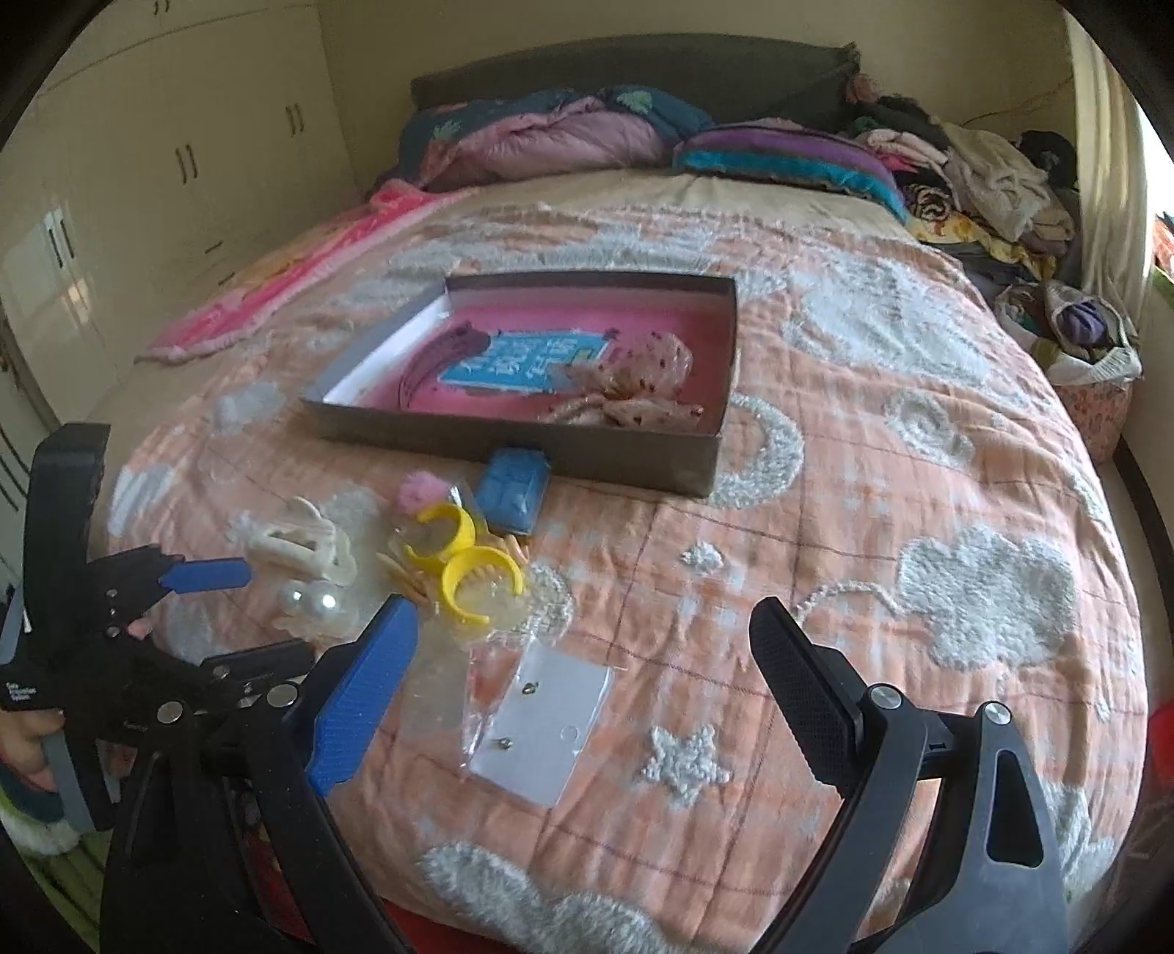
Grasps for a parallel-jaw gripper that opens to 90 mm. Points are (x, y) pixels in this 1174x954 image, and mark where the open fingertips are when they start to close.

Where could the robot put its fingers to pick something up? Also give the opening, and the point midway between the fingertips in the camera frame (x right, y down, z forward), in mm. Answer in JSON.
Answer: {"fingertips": [[300, 578], [350, 649]], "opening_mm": 64, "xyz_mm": [-140, 70, 205]}

